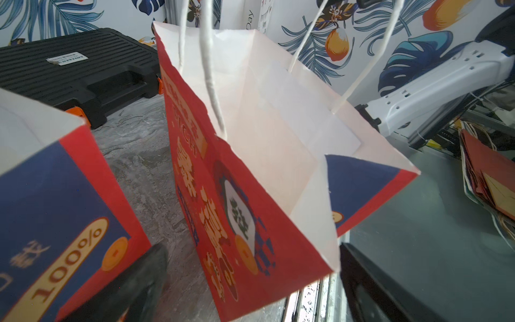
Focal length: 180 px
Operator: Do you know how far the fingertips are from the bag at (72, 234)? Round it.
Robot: 9 centimeters
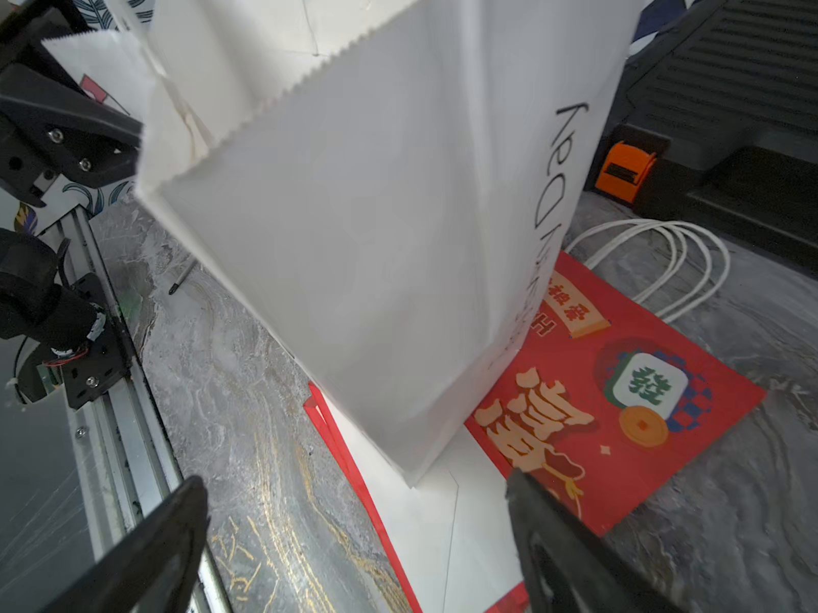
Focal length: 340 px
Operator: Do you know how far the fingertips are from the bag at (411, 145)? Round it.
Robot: 9 centimeters
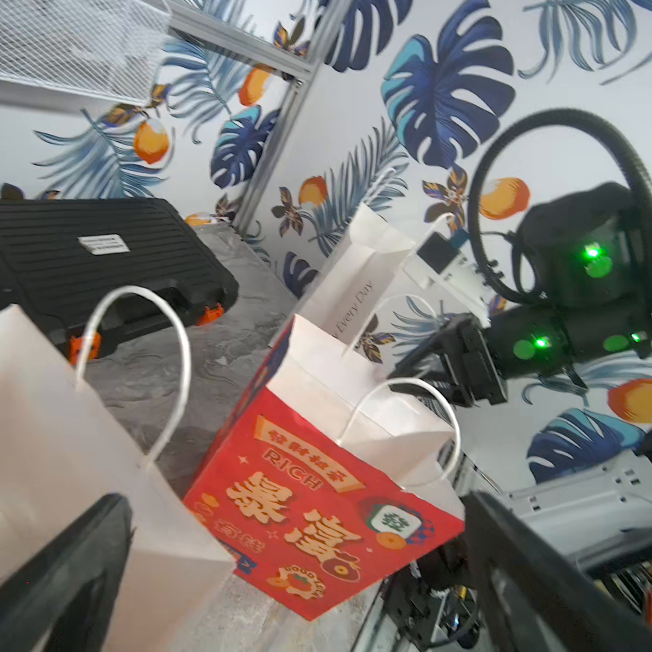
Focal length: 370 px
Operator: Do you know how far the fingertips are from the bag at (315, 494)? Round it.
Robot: 25 centimeters
